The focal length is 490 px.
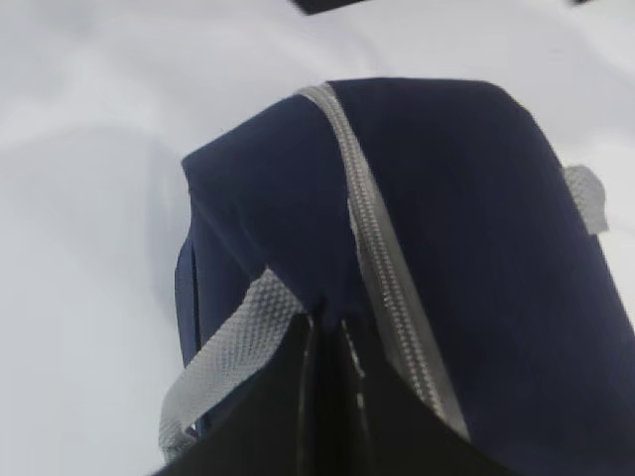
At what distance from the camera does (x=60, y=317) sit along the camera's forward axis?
30.4 centimetres

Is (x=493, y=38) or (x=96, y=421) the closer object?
(x=96, y=421)

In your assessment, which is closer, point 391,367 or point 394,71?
point 391,367

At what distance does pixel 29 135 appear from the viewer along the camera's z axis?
1.073 ft

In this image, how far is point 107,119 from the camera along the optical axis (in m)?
0.336

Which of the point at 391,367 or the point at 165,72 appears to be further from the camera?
the point at 165,72

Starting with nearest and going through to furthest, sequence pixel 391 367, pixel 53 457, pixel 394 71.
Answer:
pixel 391 367, pixel 53 457, pixel 394 71

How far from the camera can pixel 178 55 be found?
35.4 centimetres

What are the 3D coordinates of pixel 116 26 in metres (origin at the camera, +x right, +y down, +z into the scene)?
(-0.144, -0.141, 0.354)

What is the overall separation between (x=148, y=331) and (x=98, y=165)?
0.116m

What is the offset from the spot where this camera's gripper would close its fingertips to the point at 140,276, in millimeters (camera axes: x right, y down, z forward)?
(-116, 3, 195)

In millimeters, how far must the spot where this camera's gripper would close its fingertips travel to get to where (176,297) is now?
215

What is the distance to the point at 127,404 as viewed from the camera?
296 mm

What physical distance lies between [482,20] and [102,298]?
0.361 metres

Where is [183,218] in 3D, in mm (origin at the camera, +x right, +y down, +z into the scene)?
(-90, -2, 326)

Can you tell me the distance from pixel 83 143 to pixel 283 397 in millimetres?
303

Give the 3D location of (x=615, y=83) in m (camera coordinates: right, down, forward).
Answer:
(0.246, -0.114, 0.407)

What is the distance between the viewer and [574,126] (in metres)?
0.391

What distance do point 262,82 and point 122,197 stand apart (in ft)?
0.424

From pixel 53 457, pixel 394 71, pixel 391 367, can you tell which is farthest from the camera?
pixel 394 71

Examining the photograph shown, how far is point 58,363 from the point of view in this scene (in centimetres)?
29.7

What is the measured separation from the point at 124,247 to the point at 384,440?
0.284m

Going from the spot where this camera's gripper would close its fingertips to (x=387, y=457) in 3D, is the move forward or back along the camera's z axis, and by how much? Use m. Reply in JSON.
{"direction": "back", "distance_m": 0.055}

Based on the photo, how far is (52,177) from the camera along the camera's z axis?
12.68 inches

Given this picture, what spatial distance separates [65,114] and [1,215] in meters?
0.078

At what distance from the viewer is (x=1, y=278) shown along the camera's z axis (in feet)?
1.000

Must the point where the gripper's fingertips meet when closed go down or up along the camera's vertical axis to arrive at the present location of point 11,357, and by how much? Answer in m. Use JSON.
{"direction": "down", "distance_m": 0.049}
